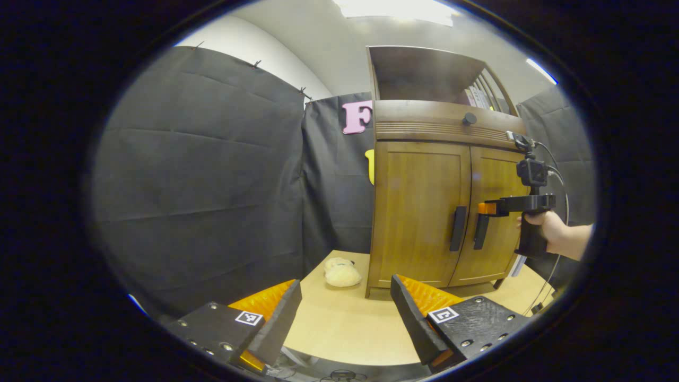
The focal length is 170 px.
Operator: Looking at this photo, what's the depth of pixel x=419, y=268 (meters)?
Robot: 0.437 m
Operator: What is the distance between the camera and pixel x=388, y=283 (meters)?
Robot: 0.471 m
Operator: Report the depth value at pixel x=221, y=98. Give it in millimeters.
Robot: 611 mm
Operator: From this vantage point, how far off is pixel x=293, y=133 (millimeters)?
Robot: 1197 mm
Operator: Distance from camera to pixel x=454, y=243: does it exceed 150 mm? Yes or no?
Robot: yes
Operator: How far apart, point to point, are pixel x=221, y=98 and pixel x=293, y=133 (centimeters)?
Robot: 65.4 cm
